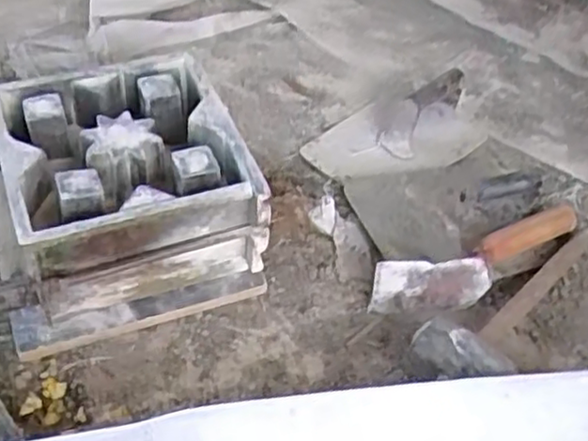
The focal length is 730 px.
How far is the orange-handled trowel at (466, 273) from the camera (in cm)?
77.2
